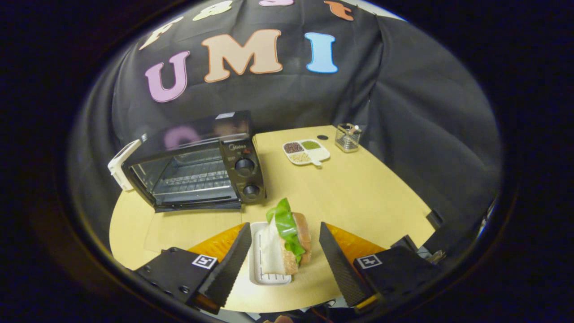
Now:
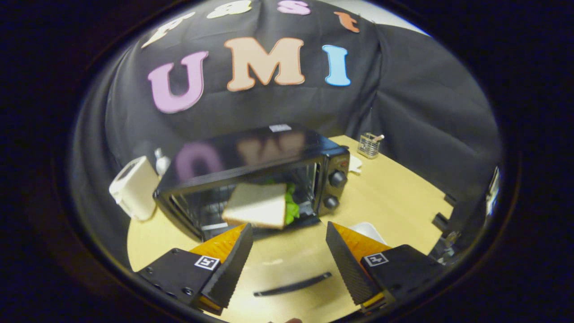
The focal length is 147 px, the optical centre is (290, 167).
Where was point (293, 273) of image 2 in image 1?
hidden
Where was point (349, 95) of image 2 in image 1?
[336, 83]
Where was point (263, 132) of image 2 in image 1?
[206, 121]
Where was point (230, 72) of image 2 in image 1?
[207, 66]
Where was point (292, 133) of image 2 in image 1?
[228, 119]
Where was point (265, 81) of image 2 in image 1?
[240, 72]
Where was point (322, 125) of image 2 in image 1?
[304, 114]
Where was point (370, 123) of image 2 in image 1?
[367, 115]
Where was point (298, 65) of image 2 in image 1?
[275, 54]
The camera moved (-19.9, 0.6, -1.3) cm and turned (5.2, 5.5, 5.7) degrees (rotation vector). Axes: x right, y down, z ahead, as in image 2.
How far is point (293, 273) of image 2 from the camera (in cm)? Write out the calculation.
Match in image 1: hidden, so can't triangulate
Estimated depth ~ 20.3 cm
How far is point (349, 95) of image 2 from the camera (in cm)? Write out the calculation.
Match in image 1: (336, 83)
Lens distortion: too large to triangulate
Estimated depth ~ 69.7 cm
